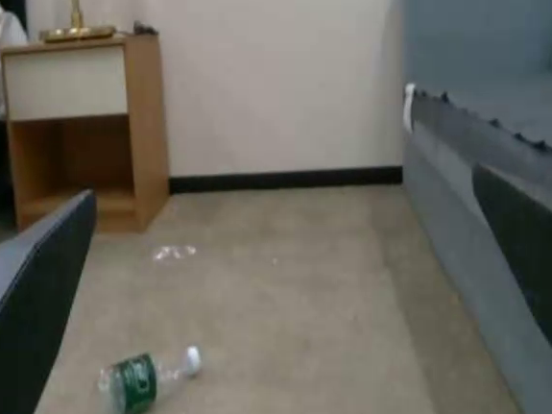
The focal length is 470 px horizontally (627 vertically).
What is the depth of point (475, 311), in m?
0.825
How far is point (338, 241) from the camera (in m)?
1.254
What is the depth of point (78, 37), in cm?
136.6
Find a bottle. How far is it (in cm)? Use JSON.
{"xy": [132, 384], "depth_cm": 71.5}
